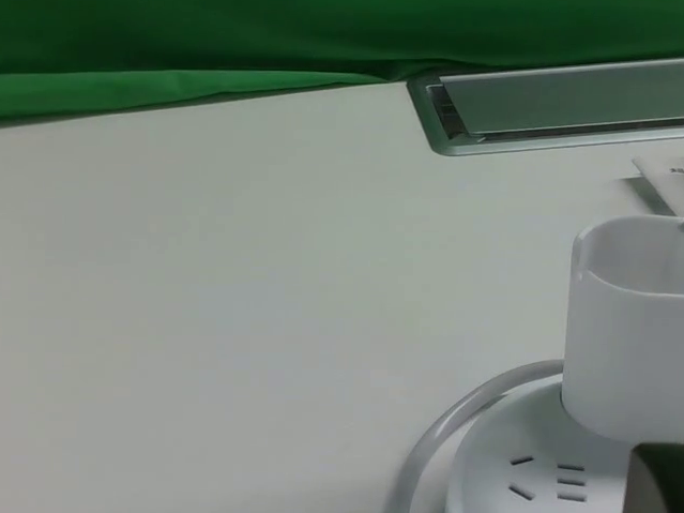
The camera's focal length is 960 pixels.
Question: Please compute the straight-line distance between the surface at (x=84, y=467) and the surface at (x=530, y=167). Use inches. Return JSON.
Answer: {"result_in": 11.4}

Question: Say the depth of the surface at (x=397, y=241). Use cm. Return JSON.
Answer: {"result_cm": 47.3}

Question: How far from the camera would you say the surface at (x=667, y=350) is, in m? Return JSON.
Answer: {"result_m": 0.288}

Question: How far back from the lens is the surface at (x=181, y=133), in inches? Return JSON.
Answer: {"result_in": 23.1}

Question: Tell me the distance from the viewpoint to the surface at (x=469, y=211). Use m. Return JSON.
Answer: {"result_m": 0.492}

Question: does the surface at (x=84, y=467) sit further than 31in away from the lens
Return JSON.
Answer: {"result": false}

